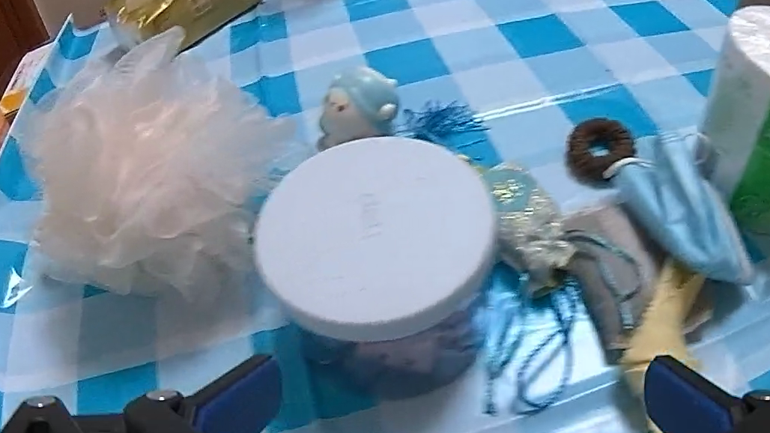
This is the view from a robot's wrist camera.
The physical width of the white-lidded jar at (376, 240) comes out to 91 millimetres.
The white-lidded jar at (376, 240) sits 215 millimetres from the camera.
From where the picture was taken, the blue cloth at (554, 23) is about 447 millimetres away.
